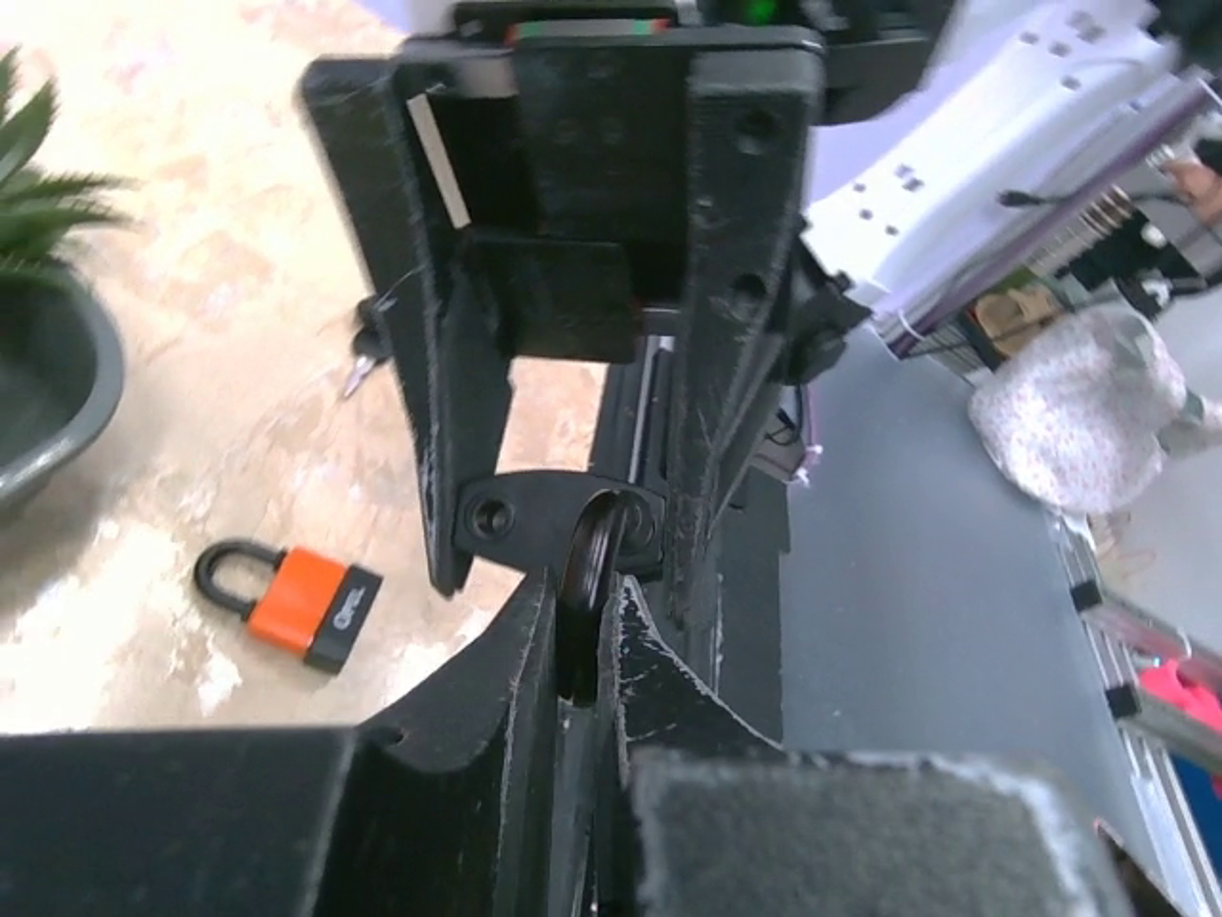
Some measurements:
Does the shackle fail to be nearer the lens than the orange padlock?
No

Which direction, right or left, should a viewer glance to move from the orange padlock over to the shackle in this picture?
Right

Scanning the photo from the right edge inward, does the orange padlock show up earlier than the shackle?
No

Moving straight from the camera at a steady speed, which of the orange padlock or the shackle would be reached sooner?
The shackle

